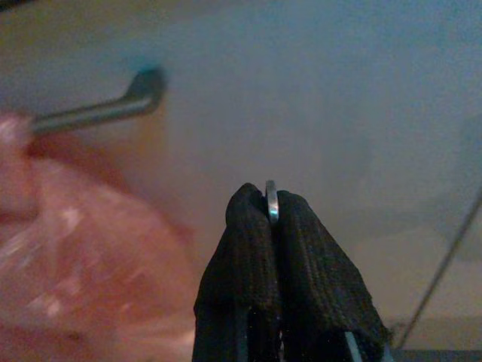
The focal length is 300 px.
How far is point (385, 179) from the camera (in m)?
0.214
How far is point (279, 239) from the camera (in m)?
0.076
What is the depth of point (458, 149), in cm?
19.0
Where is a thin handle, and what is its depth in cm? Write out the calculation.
Location: (141, 99)
Edges: (54, 132), (164, 84)
Size in the image = sqrt((164 - 54)^2 + (132 - 84)^2) = 120 px
Physical size: about 6.4 cm
Distance from the camera = focal length * physical size / size in the image = 300 * 6.4 / 120 = 16.0 cm
